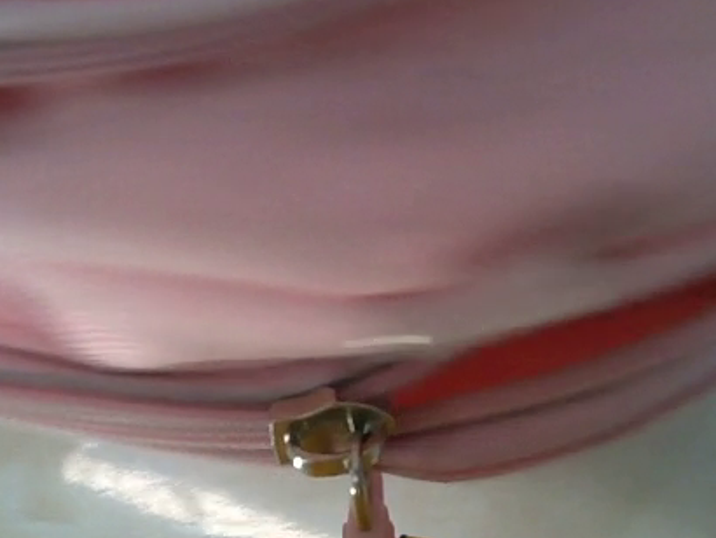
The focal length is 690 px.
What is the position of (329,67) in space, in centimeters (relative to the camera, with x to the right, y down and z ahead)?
(-0.6, -4.2, 14.9)

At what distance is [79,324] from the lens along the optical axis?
0.483ft

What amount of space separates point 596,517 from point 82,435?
0.393 feet

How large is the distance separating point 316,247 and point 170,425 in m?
0.052

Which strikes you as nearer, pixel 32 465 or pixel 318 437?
pixel 318 437

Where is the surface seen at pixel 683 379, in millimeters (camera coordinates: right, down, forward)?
(66, 22, 135)

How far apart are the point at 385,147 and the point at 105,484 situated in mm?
103

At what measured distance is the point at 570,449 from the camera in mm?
140

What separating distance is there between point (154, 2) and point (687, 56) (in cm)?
11.1

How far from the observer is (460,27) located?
0.145 metres

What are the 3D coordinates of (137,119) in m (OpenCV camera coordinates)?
(-0.048, -0.032, 0.153)

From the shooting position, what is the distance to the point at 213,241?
145mm

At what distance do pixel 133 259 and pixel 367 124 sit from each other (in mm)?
57

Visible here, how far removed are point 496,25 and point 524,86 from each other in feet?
0.046

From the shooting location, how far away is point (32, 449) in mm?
167

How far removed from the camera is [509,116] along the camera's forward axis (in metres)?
0.142

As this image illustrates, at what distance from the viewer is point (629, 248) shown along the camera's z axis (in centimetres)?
13.5

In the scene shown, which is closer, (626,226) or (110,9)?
(626,226)

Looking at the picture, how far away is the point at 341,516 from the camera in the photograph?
0.494 feet

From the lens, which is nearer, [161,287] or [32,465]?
[161,287]

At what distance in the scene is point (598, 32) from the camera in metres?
0.141
